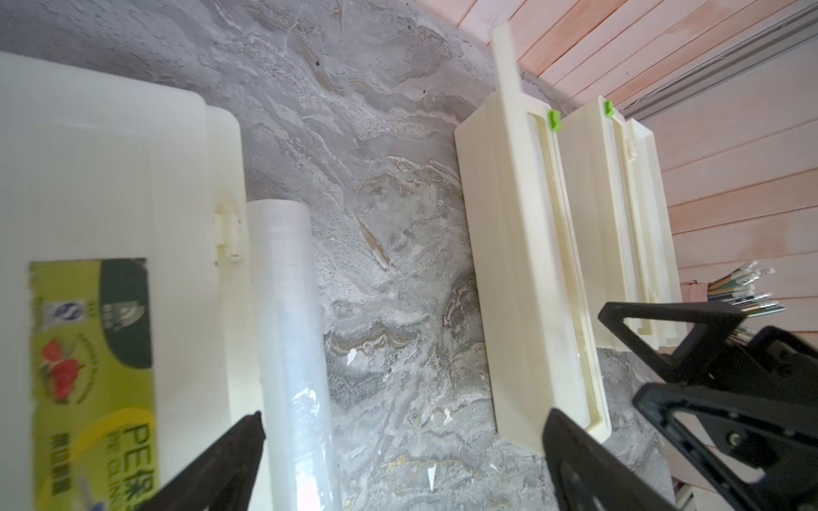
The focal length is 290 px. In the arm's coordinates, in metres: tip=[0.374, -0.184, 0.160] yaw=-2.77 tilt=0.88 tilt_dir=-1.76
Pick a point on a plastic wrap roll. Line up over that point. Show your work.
Plastic wrap roll: at (285, 286)
Spot straight below the gripper: (314, 384)
Error right in the picture ≈ -0.021 m
Error up in the picture ≈ 0.056 m
Picture right, in the arm's axes = (cos(yaw), sin(yaw)) = (cos(-2.77), sin(-2.77)) = (-0.932, -0.363)
Picture up, in the arm's axes = (-sin(yaw), cos(yaw)) = (0.363, -0.932)
Move = error right × picture right + error up × picture up = -0.021 × (-0.932, -0.363) + 0.056 × (0.363, -0.932) = (0.040, -0.045) m
New position = tip + move = (0.374, -0.184) + (0.040, -0.045) = (0.414, -0.229) m
Distance to move = √(0.040² + (-0.045)²) = 0.060 m
Lined up before the move (within 0.02 m)? 0.060 ≥ 0.02, so no
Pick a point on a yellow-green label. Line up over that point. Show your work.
Yellow-green label: at (92, 363)
Spot straight below the gripper: (314, 384)
Error right in the picture ≈ -0.090 m
Error up in the picture ≈ 0.019 m
Picture right, in the arm's axes = (cos(yaw), sin(yaw)) = (cos(-2.77), sin(-2.77)) = (-0.932, -0.363)
Picture up, in the arm's axes = (-sin(yaw), cos(yaw)) = (0.363, -0.932)
Move = error right × picture right + error up × picture up = -0.090 × (-0.932, -0.363) + 0.019 × (0.363, -0.932) = (0.091, 0.015) m
New position = tip + move = (0.374, -0.184) + (0.091, 0.015) = (0.465, -0.169) m
Distance to move = √(0.091² + 0.015²) = 0.092 m
Lined up before the move (within 0.02 m)? 0.092 ≥ 0.02, so no
